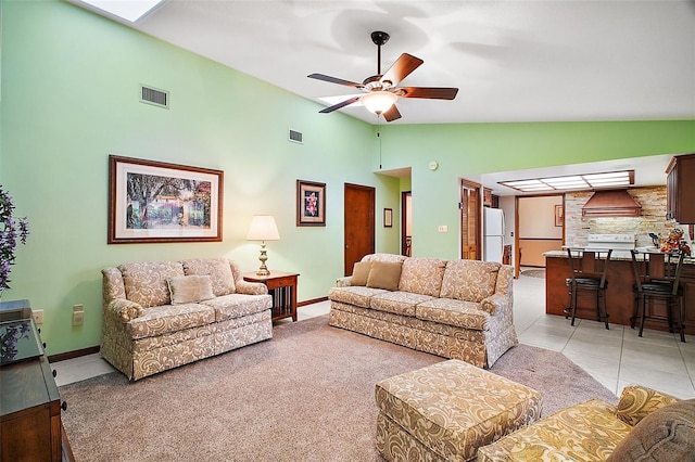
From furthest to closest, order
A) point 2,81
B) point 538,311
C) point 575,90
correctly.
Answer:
point 538,311 → point 575,90 → point 2,81

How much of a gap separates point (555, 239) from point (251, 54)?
10.2 meters

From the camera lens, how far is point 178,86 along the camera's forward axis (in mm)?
3887

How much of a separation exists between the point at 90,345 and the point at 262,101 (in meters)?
3.49

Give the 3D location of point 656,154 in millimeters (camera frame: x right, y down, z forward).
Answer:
(3633, -900, 3998)

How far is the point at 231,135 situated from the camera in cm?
440

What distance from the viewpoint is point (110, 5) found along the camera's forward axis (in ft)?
10.4

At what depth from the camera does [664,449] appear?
0.80 m

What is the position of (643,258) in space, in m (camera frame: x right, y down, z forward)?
(3.71, 0.35, 4.26)

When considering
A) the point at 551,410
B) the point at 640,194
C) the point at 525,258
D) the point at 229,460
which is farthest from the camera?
the point at 525,258

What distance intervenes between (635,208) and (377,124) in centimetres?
542

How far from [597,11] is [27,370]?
3576 millimetres

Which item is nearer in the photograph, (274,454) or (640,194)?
(274,454)

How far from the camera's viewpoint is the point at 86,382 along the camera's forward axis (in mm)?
2719

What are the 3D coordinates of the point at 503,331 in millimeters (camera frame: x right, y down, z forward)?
(1519, 979, 3314)

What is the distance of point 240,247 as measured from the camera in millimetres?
4543

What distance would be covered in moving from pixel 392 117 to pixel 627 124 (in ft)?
9.87

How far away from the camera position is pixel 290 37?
3.33 metres

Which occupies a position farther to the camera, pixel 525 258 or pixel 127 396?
pixel 525 258

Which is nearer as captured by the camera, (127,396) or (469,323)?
(127,396)

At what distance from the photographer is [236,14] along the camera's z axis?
3.05 meters

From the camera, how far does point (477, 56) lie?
123 inches

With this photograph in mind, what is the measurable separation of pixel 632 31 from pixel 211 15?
3.38 metres
